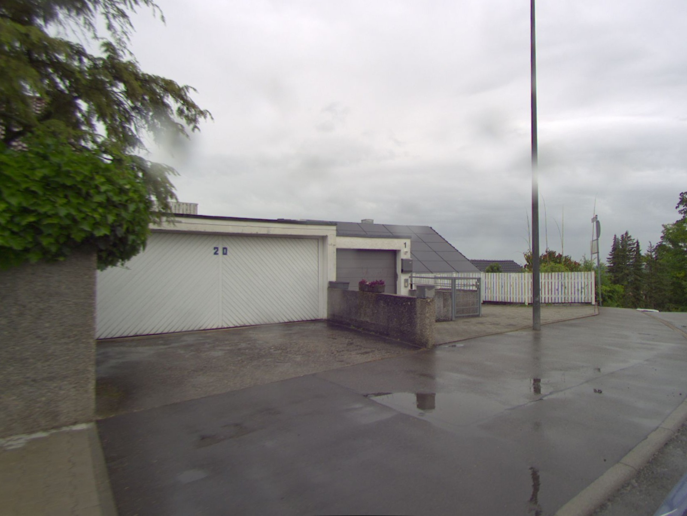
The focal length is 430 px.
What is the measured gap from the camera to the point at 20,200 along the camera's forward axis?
3536mm

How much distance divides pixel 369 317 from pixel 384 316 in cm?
55

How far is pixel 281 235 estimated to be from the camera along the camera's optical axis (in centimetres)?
1031

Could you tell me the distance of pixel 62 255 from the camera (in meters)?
3.91

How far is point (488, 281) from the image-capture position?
15264 millimetres

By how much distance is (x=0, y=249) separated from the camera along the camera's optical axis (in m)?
3.57

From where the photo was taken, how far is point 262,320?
395 inches

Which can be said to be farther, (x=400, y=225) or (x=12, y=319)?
(x=400, y=225)

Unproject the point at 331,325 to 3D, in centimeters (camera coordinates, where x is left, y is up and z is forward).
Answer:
(27, -158, 1044)

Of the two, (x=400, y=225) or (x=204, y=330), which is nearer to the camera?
(x=204, y=330)

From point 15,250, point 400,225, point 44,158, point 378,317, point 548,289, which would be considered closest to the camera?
point 15,250

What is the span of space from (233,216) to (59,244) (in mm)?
5664

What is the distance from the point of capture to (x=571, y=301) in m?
13.9

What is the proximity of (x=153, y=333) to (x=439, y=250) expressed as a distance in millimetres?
17191

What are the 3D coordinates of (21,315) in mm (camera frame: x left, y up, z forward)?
(2684, -461, 3709)

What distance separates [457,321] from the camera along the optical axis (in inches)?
423

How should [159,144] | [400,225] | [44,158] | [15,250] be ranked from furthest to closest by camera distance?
[400,225]
[159,144]
[44,158]
[15,250]

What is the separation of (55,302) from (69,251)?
1.45 ft

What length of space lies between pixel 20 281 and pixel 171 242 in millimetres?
5282

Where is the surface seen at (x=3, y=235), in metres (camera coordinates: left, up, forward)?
(2.69, 0.17, 3.52)

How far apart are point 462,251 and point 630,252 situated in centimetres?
5976

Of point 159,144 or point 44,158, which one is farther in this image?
point 159,144

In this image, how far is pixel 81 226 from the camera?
150 inches
